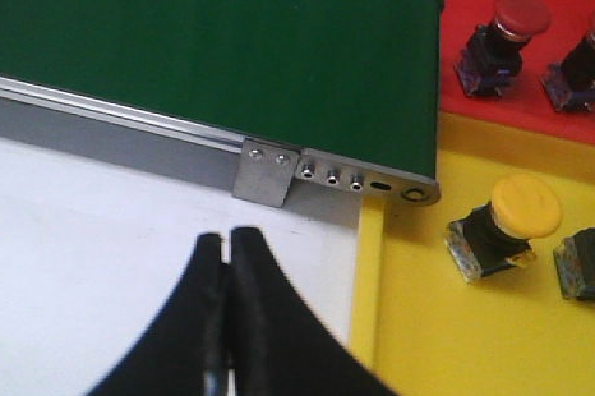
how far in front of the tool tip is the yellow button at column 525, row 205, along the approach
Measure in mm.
I'd say 200 millimetres.

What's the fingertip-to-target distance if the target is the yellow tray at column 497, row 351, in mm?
approx 310 millimetres

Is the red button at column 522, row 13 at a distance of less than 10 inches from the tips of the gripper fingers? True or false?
false

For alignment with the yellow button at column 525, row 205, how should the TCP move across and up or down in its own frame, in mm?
Move 155 millimetres to the right and 95 millimetres down.

